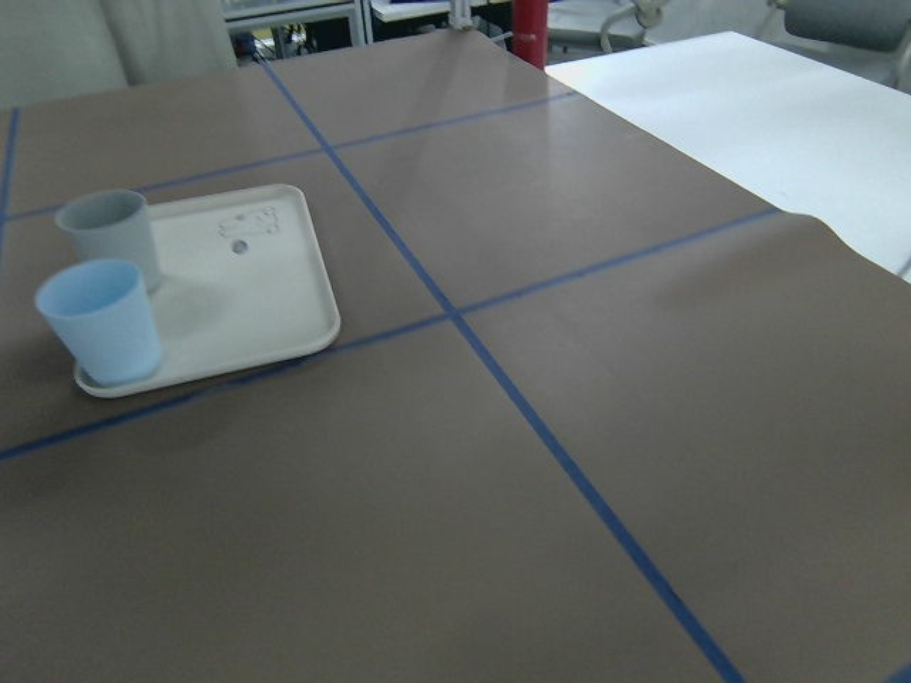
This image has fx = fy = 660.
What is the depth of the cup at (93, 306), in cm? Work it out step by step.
Actual size ≈ 10.0 cm
Opposite edges: (81, 264), (116, 384)
Apparent size = √((116 − 81)² + (384 − 264)²) = 125 px
Distance from the camera = focal length × actual size ÷ apparent size = 660 × 10.0 ÷ 125 = 52.8 cm
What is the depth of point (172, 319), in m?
0.615
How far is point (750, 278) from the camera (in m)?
0.630
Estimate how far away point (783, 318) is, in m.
0.584
